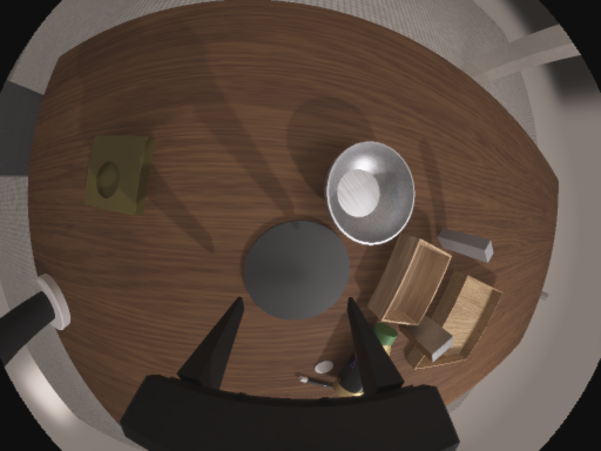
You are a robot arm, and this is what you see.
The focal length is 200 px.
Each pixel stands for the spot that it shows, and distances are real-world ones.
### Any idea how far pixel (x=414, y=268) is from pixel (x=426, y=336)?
8 centimetres

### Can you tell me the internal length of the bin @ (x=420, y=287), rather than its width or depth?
9 centimetres

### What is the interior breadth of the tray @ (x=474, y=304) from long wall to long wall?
16 centimetres

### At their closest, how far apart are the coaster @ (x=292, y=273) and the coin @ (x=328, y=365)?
8 centimetres

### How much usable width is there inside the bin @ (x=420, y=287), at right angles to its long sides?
6 centimetres

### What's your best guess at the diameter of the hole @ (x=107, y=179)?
4 centimetres

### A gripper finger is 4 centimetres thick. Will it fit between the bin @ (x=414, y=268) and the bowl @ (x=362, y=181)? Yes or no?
no

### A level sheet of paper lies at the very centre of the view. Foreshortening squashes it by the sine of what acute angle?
77°

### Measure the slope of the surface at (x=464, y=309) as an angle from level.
0°

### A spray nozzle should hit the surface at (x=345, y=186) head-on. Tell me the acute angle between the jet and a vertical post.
1°

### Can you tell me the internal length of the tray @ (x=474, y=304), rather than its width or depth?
19 centimetres

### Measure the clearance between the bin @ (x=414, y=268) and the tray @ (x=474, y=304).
7 centimetres

